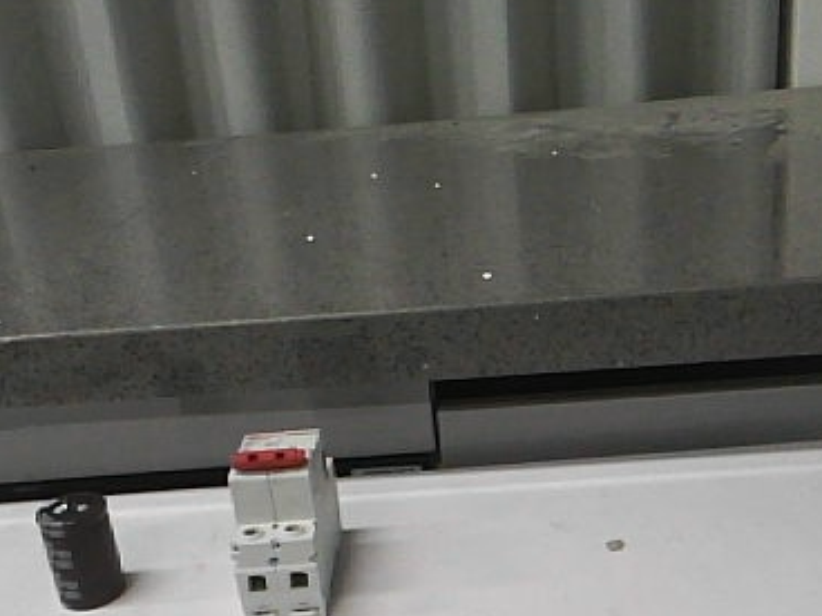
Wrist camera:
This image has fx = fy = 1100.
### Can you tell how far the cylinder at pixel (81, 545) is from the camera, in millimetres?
486

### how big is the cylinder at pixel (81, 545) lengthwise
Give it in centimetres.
5.2

